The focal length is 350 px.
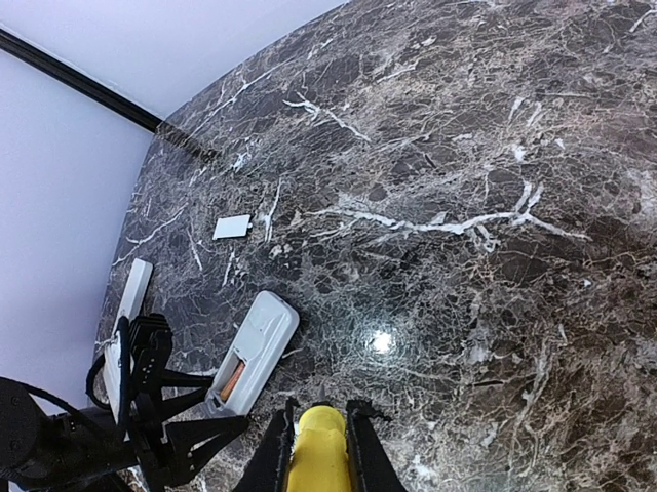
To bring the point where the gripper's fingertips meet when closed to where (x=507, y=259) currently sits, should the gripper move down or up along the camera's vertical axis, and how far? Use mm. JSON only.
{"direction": "up", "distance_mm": 44}

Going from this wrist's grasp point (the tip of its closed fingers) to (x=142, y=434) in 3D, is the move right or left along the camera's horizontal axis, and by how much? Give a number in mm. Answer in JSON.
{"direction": "left", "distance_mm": 132}

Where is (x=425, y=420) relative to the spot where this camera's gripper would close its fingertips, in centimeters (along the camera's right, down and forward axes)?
(6.5, 5.5, 9.9)

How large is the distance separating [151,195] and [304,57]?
0.373 metres

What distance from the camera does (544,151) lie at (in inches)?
7.77

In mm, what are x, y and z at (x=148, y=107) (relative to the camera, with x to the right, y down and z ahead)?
(-411, -338, 736)

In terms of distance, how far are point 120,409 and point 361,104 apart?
34.0cm

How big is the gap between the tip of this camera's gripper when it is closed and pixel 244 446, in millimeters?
227

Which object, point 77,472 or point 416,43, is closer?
point 77,472

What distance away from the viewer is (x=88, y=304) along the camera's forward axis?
60.4cm

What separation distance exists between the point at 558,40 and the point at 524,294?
21.3cm

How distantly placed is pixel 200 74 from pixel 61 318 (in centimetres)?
56.3

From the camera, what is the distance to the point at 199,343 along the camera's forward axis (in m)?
0.356

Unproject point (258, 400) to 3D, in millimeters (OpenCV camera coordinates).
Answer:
(-52, 132, 280)

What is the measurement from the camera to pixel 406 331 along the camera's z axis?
0.731 ft

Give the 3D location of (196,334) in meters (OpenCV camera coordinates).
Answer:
(-0.135, 0.097, 0.365)

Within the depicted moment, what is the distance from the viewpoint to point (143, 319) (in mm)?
212

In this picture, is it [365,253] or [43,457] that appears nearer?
[43,457]

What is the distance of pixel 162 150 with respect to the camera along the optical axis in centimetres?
64.8

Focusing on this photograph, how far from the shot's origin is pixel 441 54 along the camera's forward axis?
0.279 metres

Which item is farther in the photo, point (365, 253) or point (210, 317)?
point (210, 317)

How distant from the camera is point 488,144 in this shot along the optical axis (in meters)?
0.226

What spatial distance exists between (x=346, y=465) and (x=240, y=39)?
0.642 meters

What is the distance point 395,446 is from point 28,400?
0.230m

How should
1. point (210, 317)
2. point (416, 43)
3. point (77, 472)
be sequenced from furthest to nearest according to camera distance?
1. point (210, 317)
2. point (416, 43)
3. point (77, 472)

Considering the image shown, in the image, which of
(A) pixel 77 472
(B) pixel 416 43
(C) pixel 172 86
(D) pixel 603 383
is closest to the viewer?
(D) pixel 603 383

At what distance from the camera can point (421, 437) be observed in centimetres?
19.0
